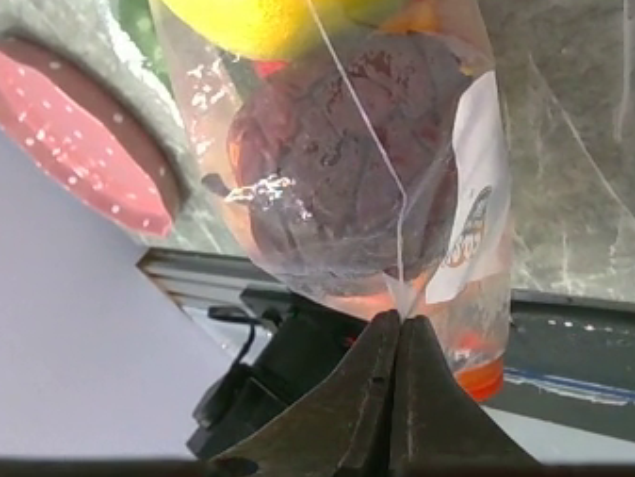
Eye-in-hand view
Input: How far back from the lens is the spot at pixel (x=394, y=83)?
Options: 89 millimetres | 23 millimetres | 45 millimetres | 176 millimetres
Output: 176 millimetres
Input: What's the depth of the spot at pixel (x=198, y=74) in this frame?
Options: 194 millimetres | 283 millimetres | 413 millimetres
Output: 194 millimetres
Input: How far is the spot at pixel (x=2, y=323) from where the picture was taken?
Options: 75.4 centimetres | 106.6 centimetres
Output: 75.4 centimetres
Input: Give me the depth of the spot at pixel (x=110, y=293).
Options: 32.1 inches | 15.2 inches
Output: 32.1 inches
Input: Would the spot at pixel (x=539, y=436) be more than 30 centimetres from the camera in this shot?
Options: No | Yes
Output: Yes
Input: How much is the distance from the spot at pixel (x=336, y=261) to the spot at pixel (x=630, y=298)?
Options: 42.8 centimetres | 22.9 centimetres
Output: 22.9 centimetres
